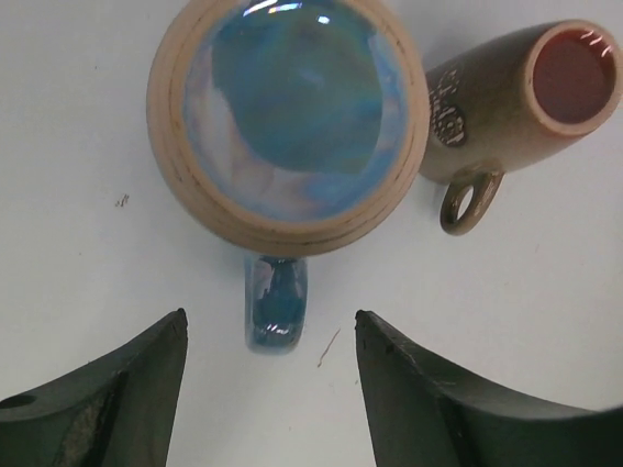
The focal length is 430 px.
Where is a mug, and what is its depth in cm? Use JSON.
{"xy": [536, 88], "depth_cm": 15.9}
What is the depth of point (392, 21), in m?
0.127
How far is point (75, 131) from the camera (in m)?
0.215
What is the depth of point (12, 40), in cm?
20.6
